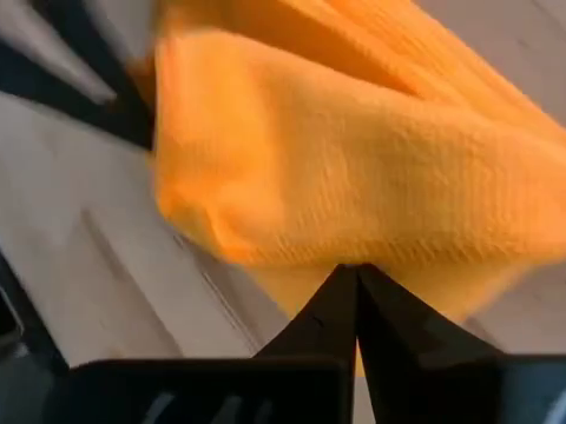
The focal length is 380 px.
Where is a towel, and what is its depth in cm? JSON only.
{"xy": [374, 165], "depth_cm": 11.3}
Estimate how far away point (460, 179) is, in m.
0.10
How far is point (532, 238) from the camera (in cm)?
10.3
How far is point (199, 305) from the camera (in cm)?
18.6
